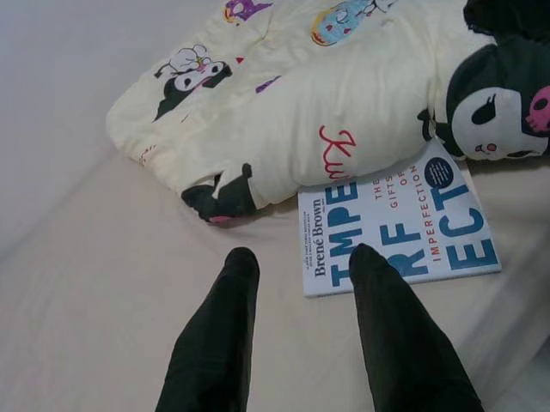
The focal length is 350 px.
Taking depth into account, the spot at pixel x=471, y=315 and the white book at x=398, y=225 are 11cm apart.
The depth of the white book at x=398, y=225 is 39cm.
In camera coordinates, the spot at pixel x=365, y=195 has a depth of 43cm.
The spot at pixel x=471, y=315 lies at roughly 32cm from the camera.
Seen from the camera, the spot at pixel x=268, y=69 lies at a depth of 65cm.
Seen from the camera, the spot at pixel x=163, y=399 lies at a depth of 6cm.
For the spot at pixel x=219, y=109 versus the spot at pixel x=271, y=249, closer to the camera is the spot at pixel x=271, y=249.
The straight-line distance between the spot at pixel x=219, y=109 and the spot at pixel x=163, y=399 is 60cm.
